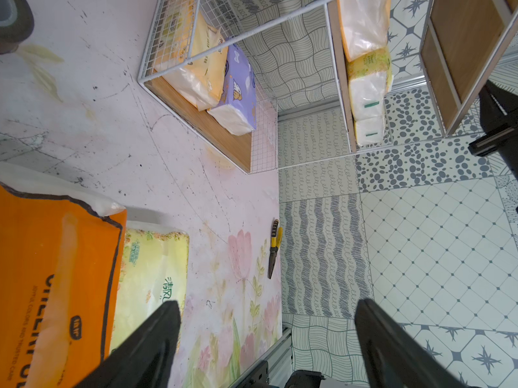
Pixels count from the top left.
Question: Someone who gets it right says the orange pack seen at (42, 248) is on which side of the gripper in the camera view, left or right?
Answer: left

Question: Is the brown tape roll seen at (11, 19) more or less of a hazard to an arm working on the right side of the view than to one on the left?
Answer: less

